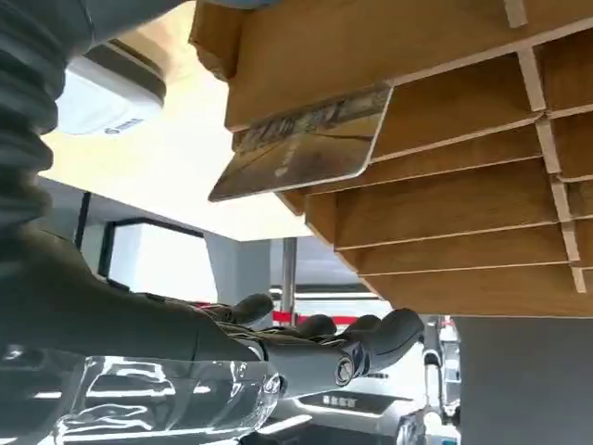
### Tell me how far into the scene the point at (319,213) sits, measured from the camera. I need it in millimeters. Tell me briefly.
Looks like 192 millimeters.

### How much distance separates the camera from the point at (112,165) in millimeters? Tell me briefly.
It's about 402 millimeters away.

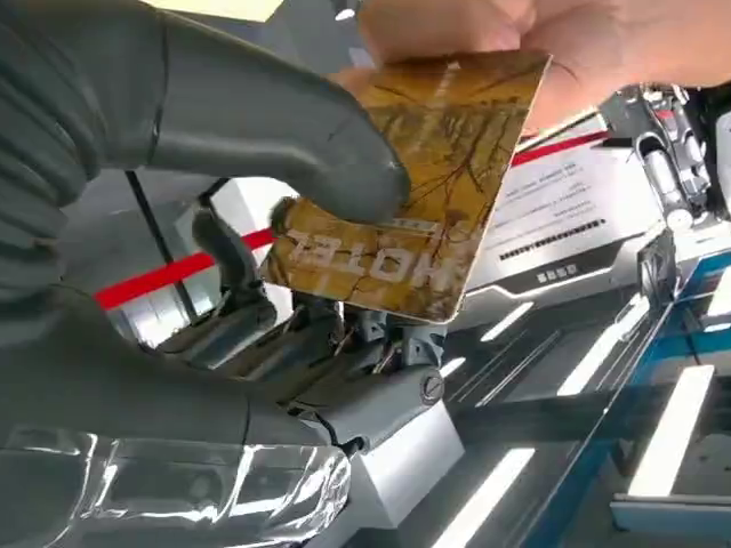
### Tell me how far into the scene the point at (659,419) sits, measured from the camera. I need it in millimeters. Tell me briefly.
Looks like 2786 millimeters.

### How much distance separates the camera from the point at (435,465) in millimeters? Tell me briefly.
It's about 3728 millimeters away.

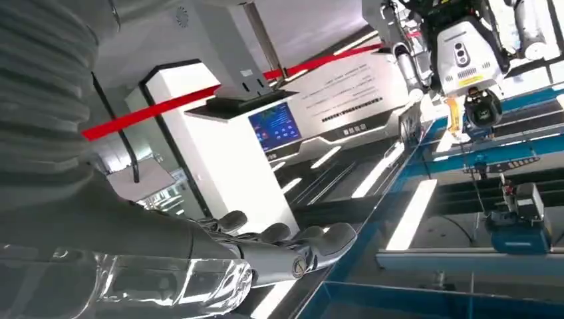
### Tell me how far into the scene the point at (167,63) sits, measured from the camera. I need it in millimeters. Tell me briefly.
Looks like 3159 millimeters.

### How much distance separates the camera from the point at (241,177) in millimeters? Tell me briefly.
It's about 3689 millimeters away.

